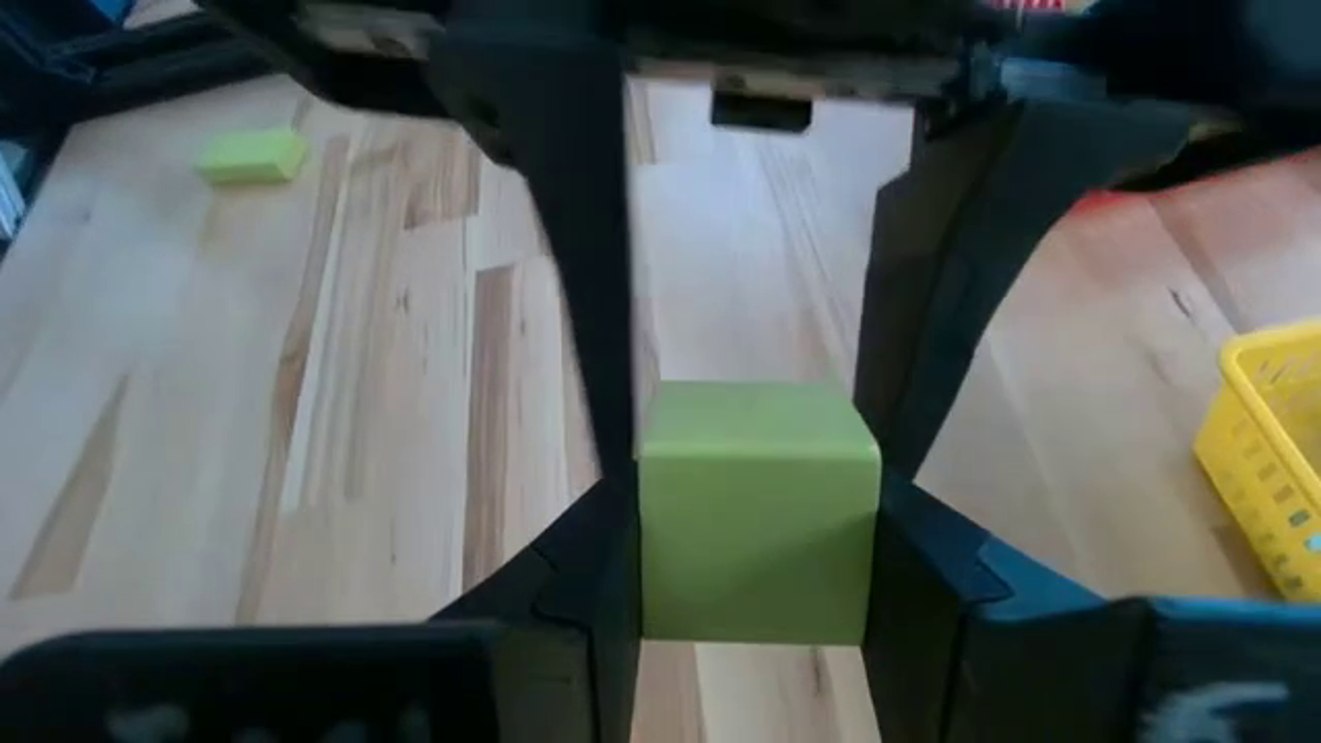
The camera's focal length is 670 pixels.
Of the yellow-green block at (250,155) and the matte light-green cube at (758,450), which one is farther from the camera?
The yellow-green block.
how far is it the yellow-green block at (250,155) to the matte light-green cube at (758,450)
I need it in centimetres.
Around 43.3 centimetres.
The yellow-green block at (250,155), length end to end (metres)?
Around 0.064 metres.
